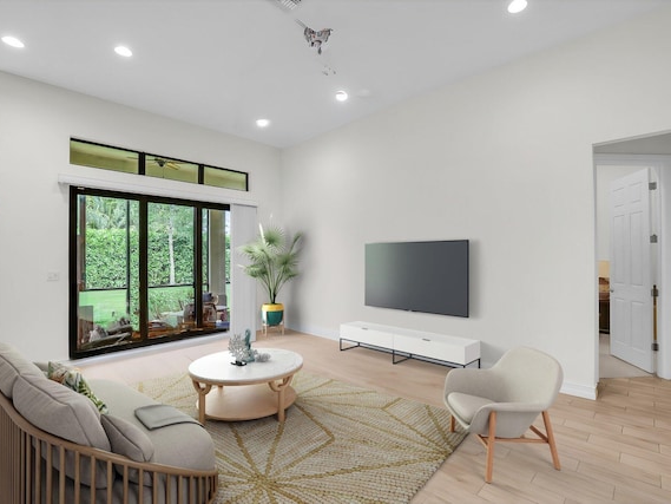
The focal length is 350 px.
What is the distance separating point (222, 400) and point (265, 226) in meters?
3.63

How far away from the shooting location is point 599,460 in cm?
219

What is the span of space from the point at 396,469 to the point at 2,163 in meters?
4.79

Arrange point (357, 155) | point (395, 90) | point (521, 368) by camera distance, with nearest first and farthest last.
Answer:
point (521, 368) < point (395, 90) < point (357, 155)

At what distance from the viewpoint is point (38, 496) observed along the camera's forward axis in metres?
1.47

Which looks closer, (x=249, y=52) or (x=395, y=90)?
(x=249, y=52)

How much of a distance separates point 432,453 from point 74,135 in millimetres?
5018

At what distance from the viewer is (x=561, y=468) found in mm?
2128

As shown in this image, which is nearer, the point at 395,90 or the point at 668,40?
the point at 668,40

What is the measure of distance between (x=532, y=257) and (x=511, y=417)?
6.38ft

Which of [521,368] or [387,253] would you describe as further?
[387,253]

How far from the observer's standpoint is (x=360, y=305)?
16.9 feet

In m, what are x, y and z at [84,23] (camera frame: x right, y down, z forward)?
(-2.12, -1.94, 3.10)

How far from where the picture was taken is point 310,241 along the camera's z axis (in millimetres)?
5890

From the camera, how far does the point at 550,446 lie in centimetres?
219

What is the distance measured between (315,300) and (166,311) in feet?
7.21

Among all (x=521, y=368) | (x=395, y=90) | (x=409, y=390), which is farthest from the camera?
(x=395, y=90)

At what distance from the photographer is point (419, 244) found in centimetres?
433

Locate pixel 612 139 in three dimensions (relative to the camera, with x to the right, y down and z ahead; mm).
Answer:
(2429, -982, 3006)

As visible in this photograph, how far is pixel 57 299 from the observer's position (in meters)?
4.24

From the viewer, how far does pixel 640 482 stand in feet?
6.48

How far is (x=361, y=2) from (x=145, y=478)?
3.35m

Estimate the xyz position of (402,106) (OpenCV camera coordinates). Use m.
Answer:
(0.89, -1.90, 4.62)
